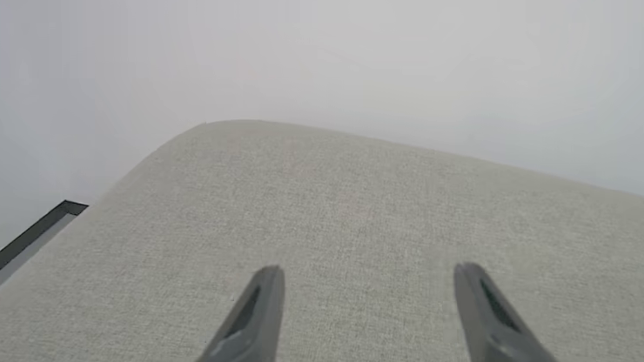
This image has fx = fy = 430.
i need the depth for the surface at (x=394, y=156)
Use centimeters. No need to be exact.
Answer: Approx. 42 centimeters
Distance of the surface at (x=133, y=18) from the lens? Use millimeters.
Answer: Approx. 618 millimeters
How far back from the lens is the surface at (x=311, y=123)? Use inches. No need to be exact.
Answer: Approx. 25 inches
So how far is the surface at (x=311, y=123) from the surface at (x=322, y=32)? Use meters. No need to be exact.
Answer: Approx. 0.13 meters
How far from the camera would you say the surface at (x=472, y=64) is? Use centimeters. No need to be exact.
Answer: Approx. 54 centimeters
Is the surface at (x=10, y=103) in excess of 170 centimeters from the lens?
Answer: No
